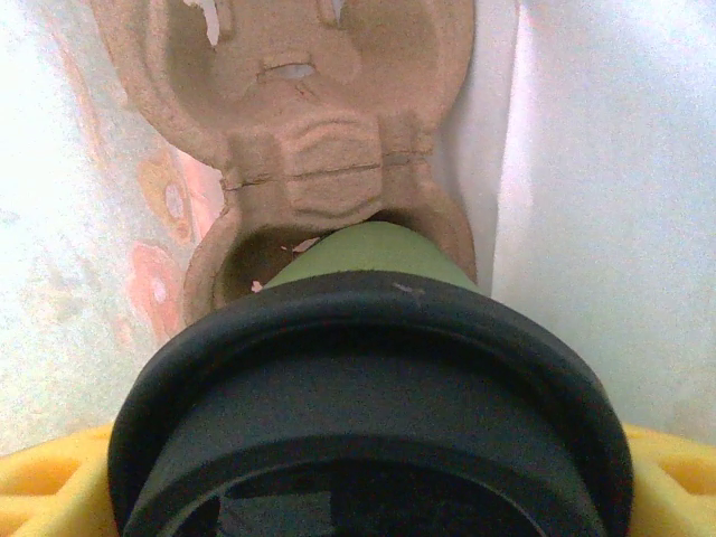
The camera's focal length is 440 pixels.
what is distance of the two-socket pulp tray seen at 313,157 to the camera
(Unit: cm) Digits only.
12.5

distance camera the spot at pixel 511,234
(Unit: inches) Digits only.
7.6

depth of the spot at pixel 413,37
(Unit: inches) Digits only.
5.4

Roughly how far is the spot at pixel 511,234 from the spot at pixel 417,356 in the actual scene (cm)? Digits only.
14.7

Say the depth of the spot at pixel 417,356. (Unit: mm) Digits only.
60

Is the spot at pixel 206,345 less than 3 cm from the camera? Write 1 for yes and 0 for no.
0

